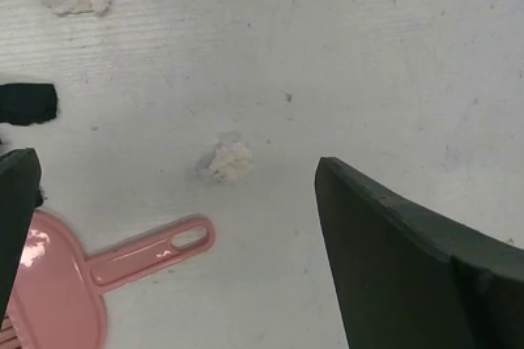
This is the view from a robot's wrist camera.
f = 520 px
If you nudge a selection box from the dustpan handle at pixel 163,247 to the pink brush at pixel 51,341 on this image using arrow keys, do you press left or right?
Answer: Left
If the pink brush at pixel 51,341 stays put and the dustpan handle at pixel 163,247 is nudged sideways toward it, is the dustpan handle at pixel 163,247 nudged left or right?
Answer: Left
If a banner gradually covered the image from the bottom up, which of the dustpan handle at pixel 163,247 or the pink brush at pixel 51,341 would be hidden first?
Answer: The pink brush
